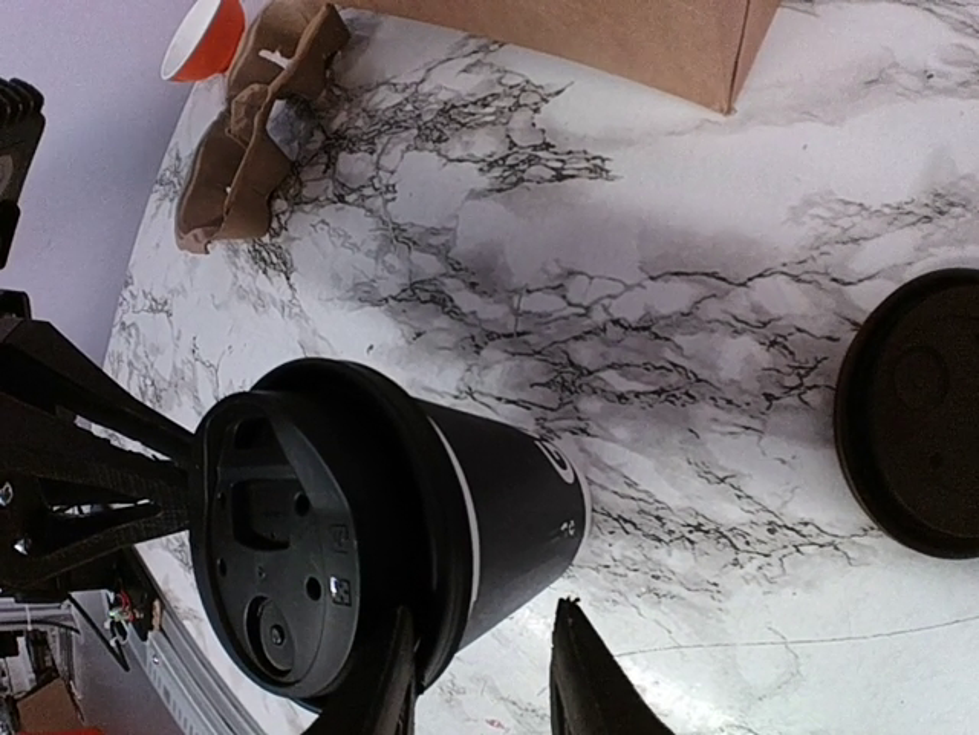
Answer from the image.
(1) How much space is there between your fingertips and the black cup @ x=358, y=498 in m?
Solution: 0.04 m
(2) According to the camera on the gripper, do we move up or down to point at the black lid @ x=909, y=375?
Solution: Up
(3) What's the approach-axis offset to the black lid @ x=909, y=375 from the fingertips in m?
Solution: 0.04 m
(4) Please report the left/right offset of the black lid @ x=909, y=375 from the gripper. Use m.
Solution: 0.12 m right
